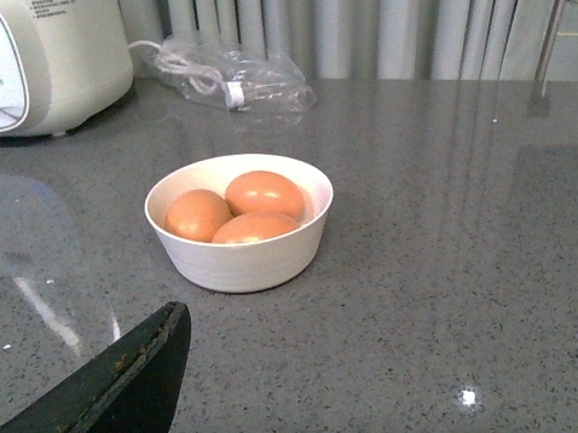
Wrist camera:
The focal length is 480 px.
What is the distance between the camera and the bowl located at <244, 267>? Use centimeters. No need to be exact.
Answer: The bowl located at <244, 267> sits about 27 centimeters away.
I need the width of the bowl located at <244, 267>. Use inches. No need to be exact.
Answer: roughly 4 inches
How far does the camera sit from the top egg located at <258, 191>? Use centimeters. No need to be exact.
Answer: 33 centimeters, roughly.
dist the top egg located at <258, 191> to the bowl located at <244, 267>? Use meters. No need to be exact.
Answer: They're about 0.07 meters apart.
